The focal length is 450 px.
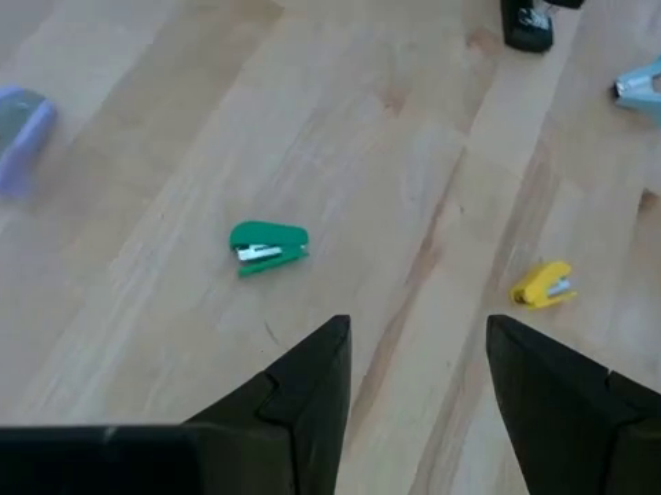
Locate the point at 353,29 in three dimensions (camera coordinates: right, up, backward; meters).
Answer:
(0.015, 0.139, -0.285)

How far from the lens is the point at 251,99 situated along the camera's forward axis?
0.261m

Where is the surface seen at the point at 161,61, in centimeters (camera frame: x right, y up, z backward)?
(-9.1, 10.2, -25.5)

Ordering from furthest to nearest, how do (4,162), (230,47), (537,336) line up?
(230,47) > (4,162) > (537,336)

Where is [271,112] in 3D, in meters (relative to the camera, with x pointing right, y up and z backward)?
(-0.033, 0.078, -0.262)

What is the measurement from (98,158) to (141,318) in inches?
3.30

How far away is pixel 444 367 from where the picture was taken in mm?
248

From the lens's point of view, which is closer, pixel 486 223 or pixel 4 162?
pixel 4 162

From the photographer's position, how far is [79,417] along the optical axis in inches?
8.26

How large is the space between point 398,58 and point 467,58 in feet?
0.169

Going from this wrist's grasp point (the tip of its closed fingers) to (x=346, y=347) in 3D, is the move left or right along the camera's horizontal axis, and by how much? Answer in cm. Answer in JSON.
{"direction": "left", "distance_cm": 1.8}

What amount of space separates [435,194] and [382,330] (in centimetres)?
9.1

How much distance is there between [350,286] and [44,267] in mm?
147

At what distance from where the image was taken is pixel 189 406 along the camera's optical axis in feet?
0.719

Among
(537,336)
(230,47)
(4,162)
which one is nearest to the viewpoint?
(537,336)

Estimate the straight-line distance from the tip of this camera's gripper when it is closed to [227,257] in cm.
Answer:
15.1

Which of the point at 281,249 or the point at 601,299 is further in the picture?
the point at 601,299

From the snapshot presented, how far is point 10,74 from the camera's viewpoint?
238mm

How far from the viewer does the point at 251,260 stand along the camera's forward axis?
9.07 inches

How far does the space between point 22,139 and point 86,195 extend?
3.4 cm

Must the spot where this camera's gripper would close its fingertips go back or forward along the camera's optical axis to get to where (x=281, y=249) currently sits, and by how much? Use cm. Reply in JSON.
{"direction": "forward", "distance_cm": 12.3}

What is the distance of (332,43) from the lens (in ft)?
0.919

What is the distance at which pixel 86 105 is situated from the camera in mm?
242

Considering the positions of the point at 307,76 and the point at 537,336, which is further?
the point at 307,76

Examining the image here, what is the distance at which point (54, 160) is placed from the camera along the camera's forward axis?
0.763 feet

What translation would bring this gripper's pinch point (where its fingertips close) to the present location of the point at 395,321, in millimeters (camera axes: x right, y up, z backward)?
(16, -21, -141)
